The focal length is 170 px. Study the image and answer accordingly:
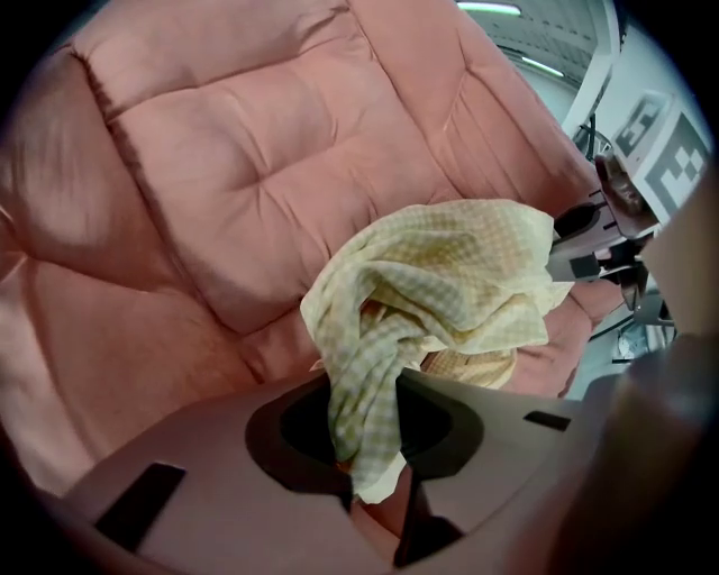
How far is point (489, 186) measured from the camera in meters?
0.189

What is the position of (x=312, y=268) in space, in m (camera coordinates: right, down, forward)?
(-0.056, -0.021, 0.193)

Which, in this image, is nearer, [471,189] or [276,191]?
[276,191]

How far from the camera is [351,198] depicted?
0.200m

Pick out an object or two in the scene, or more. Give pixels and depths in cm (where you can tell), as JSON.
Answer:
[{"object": "cloth", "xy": [370, 422]}, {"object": "seat cushion", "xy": [247, 169], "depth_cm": 13.1}]

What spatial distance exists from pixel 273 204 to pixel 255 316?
0.392 feet

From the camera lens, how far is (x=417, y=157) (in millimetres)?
207

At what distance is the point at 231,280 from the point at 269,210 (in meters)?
0.080

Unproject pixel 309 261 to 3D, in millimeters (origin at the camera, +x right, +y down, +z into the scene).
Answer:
(-59, -29, 189)

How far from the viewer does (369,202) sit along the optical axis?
0.698 ft

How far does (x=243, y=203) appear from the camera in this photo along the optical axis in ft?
0.449

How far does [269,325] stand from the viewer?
17.5 centimetres

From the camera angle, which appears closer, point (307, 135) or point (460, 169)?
point (307, 135)

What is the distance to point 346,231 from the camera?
0.679 ft

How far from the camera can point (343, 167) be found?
186 millimetres

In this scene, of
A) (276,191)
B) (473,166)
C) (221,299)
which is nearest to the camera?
(221,299)

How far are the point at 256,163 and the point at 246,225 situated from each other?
0.068 meters
